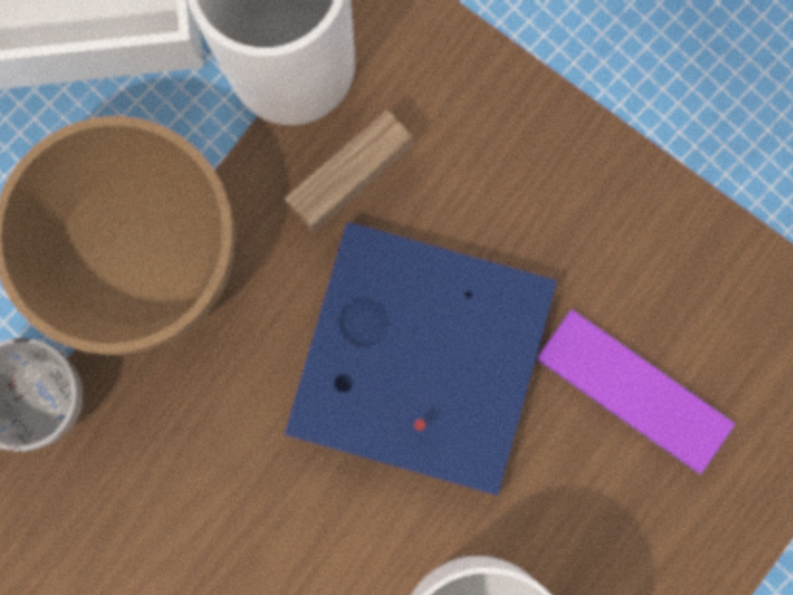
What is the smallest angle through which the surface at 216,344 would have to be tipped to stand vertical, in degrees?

~90 deg

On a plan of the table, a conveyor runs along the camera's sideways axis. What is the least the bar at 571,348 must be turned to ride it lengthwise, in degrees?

~36 deg

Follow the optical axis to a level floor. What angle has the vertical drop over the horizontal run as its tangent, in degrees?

~82 deg

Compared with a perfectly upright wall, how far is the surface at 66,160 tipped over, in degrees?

~12 deg

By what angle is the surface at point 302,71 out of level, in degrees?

~89 deg

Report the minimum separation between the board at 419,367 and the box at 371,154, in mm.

~9 mm

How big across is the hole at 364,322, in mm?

~26 mm

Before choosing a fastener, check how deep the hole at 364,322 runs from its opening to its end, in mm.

~4 mm

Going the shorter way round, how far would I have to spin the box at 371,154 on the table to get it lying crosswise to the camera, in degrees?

~42 deg

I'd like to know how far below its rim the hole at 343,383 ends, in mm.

~10 mm

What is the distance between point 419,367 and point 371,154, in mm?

~112 mm

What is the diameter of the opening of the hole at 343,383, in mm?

~10 mm

